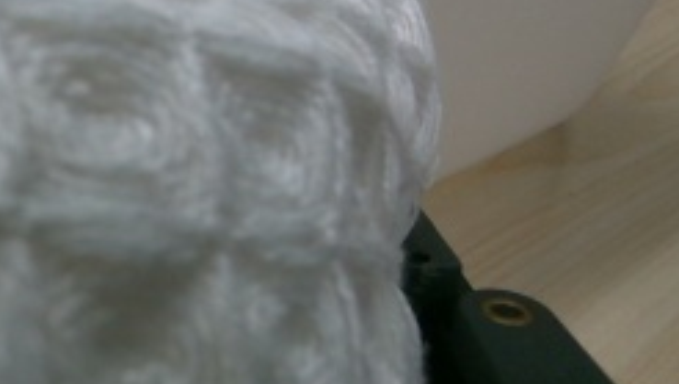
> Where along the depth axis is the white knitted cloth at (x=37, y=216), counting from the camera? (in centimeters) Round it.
5 cm
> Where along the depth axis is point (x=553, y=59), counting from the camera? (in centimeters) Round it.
20 cm
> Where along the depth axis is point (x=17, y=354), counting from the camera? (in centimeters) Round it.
4 cm
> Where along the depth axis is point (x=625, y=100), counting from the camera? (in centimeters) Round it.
26 cm
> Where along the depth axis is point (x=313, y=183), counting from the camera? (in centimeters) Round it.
6 cm
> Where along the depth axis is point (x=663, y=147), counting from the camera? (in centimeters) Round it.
24 cm
